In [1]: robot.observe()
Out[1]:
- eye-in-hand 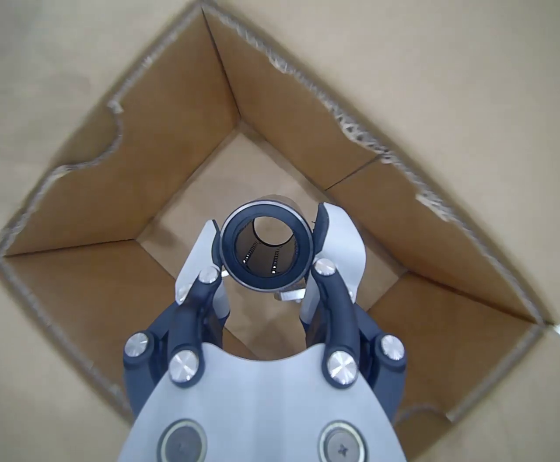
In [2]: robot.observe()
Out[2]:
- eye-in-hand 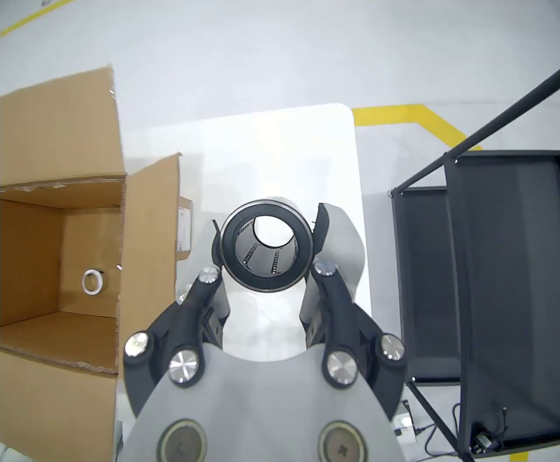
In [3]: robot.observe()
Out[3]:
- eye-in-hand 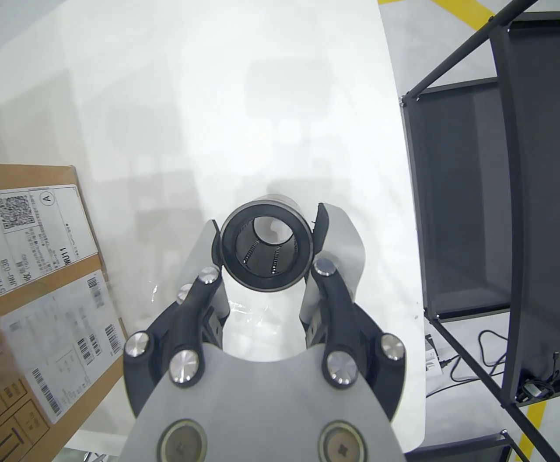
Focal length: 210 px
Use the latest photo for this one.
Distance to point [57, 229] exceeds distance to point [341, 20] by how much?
around 3.7cm
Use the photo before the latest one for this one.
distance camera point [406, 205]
around 86.9cm
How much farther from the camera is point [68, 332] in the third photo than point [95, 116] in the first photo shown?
6.0cm
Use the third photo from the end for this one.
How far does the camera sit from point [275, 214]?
around 10.7cm
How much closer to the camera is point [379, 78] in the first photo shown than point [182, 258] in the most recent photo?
11.3cm
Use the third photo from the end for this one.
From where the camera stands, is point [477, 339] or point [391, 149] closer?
point [391, 149]
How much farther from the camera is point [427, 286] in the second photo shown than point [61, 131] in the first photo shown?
69.3cm
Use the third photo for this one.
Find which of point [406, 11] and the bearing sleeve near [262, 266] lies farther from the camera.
point [406, 11]
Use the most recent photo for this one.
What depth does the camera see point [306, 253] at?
around 10.7cm
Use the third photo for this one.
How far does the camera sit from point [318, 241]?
around 10.1cm
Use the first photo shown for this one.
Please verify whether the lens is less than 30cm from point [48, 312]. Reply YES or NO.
YES
